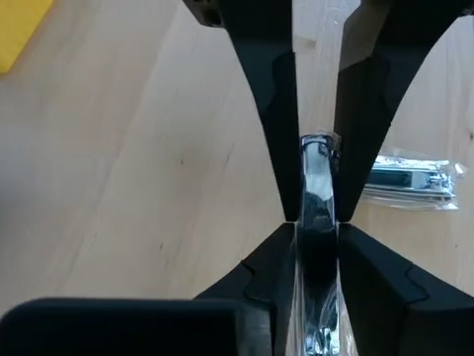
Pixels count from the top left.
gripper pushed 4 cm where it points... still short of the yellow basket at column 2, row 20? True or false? True.
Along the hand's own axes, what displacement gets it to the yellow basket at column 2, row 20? Left by 15.1 cm, up by 7.7 cm, forward by 7.9 cm.
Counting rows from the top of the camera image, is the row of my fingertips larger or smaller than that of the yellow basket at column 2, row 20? Larger.
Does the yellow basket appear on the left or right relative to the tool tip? Left.
